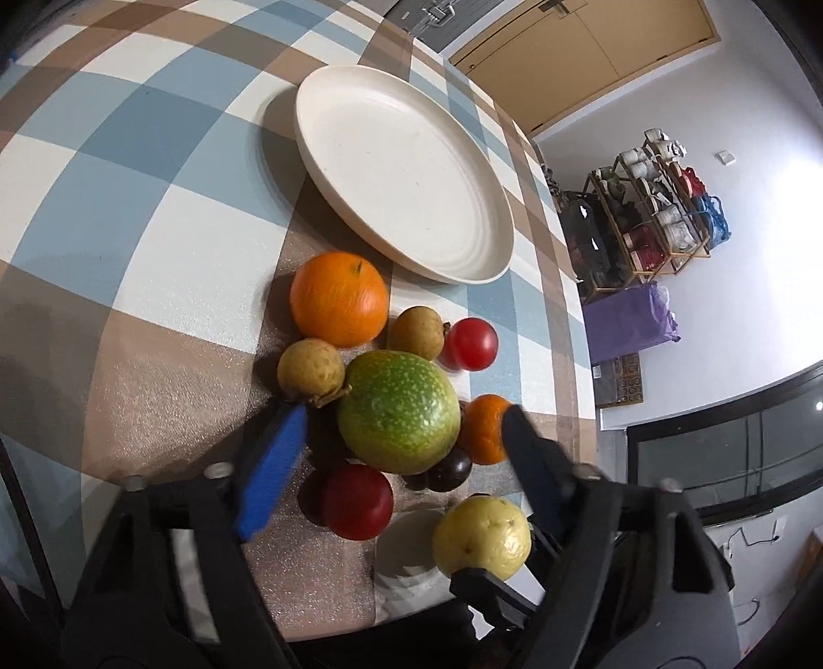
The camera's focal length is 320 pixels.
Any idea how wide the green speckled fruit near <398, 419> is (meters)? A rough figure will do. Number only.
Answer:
0.05
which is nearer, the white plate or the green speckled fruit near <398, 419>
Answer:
green speckled fruit
